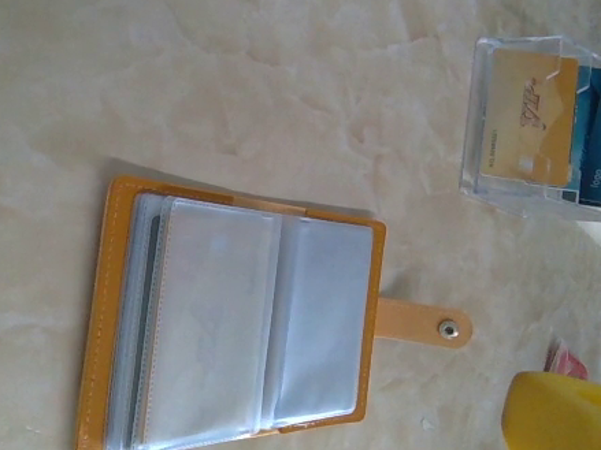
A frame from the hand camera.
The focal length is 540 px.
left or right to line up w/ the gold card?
Right.
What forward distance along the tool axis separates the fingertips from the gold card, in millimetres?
Approximately 277 mm.
